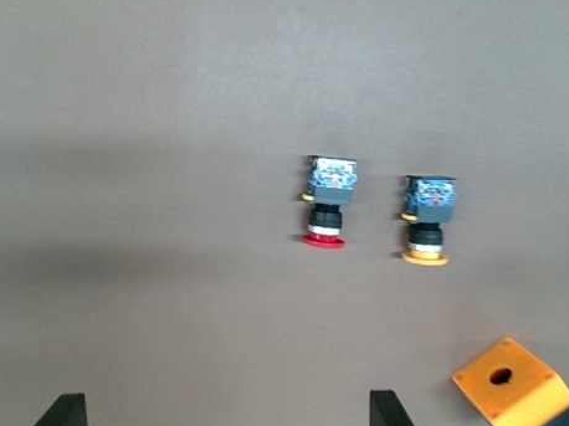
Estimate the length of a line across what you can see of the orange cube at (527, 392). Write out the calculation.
True span: about 7.3 cm
Edges: (488, 422), (556, 371)
Apparent span = sqrt((556 - 488)^2 + (422 - 371)^2) = 85 px
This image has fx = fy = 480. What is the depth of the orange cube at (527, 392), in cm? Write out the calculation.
Depth = focal length * true span / apparent span = 480 * 7.3 / 85 = 41.2 cm
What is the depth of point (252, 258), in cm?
43.6
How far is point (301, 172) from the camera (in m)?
0.422
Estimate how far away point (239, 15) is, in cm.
38.5
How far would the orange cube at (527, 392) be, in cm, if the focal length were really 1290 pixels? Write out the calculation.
Depth = focal length * true span / apparent span = 1290 * 7.3 / 85 = 110.8 cm
